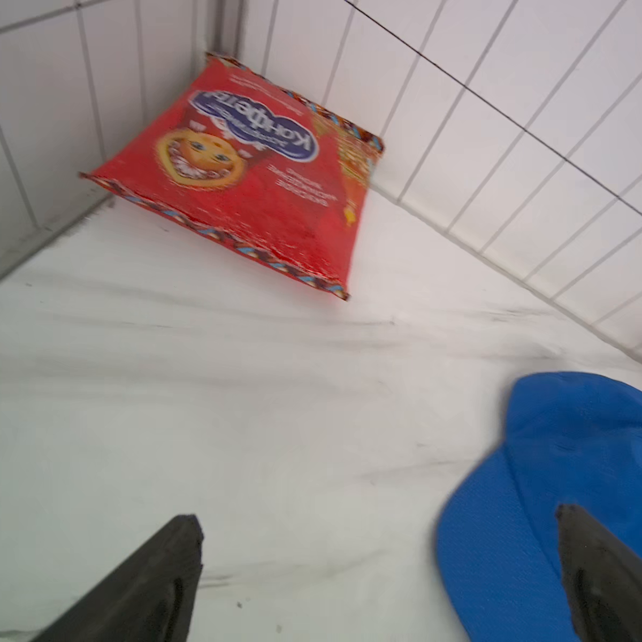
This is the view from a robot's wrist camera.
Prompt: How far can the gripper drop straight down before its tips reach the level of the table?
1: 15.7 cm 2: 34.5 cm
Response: 1

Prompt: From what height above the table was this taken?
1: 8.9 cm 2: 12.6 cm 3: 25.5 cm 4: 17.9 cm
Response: 3

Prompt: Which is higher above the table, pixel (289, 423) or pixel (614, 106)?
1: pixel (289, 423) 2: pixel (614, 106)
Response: 2

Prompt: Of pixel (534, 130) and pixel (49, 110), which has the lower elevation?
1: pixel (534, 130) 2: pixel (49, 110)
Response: 2

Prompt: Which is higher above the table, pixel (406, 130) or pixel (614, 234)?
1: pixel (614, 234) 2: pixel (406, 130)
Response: 1

